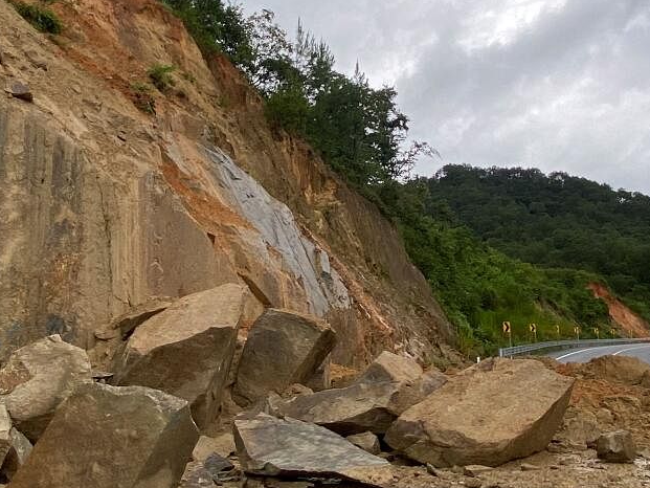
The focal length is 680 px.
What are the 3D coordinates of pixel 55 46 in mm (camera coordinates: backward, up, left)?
(-14582, 4251, 5760)

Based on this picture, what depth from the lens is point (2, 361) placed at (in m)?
9.03

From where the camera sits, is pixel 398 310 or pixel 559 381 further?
pixel 398 310

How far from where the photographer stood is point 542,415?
7296mm

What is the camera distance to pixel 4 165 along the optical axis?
986 cm

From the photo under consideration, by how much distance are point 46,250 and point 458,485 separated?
663cm

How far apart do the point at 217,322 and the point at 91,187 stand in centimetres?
351

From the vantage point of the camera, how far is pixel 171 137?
50.4 ft

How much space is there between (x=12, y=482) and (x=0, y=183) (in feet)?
20.3

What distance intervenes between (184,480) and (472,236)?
47.4 meters

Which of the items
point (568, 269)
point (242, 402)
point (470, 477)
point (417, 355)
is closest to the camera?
point (470, 477)

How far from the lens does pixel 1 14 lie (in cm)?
1347

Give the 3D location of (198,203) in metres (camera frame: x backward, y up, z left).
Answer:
(-14.22, 0.86, 2.59)

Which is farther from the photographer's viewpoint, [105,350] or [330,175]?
[330,175]

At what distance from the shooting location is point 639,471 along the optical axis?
6728mm

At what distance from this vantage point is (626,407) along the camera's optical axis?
31.8 feet

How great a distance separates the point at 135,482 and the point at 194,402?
13.8 feet

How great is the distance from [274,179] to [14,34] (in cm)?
975

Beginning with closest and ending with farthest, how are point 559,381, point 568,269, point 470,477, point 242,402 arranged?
point 470,477, point 559,381, point 242,402, point 568,269

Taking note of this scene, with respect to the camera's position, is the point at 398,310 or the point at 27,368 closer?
the point at 27,368

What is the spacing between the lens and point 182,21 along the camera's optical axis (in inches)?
837

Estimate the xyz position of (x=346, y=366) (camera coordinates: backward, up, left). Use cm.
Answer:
(-1671, -285, -55)

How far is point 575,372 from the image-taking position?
15.0 m
